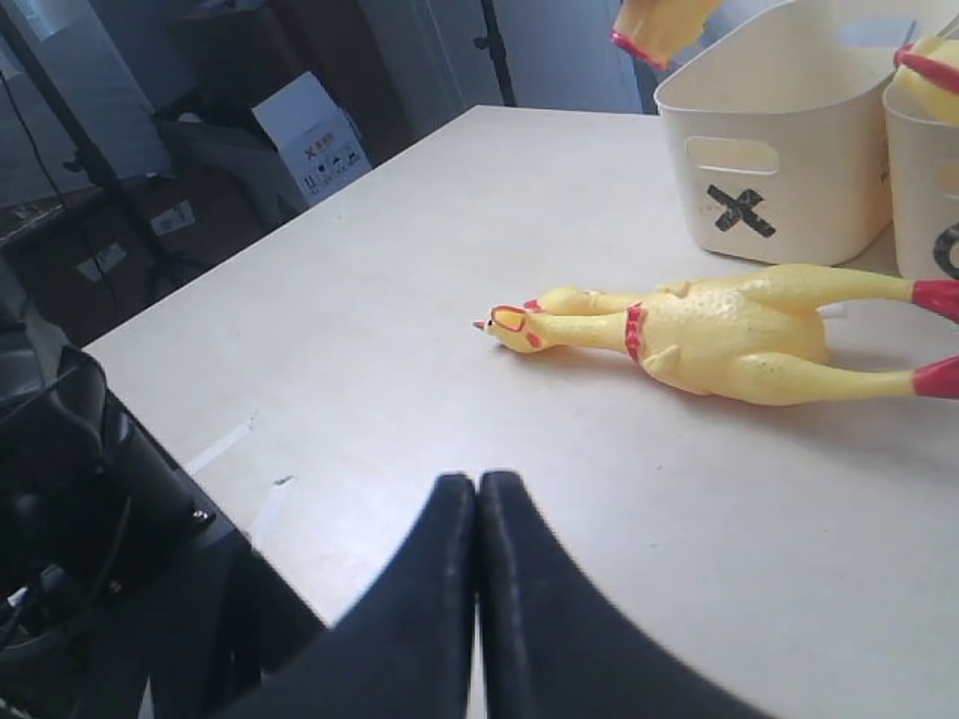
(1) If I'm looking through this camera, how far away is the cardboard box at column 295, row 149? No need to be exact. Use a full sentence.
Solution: The cardboard box at column 295, row 149 appears at a camera distance of 183 cm.
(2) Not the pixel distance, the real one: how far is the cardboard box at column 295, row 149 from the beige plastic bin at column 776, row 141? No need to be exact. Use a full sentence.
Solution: In the real scene, the cardboard box at column 295, row 149 and the beige plastic bin at column 776, row 141 are separated by 149 cm, point to point.
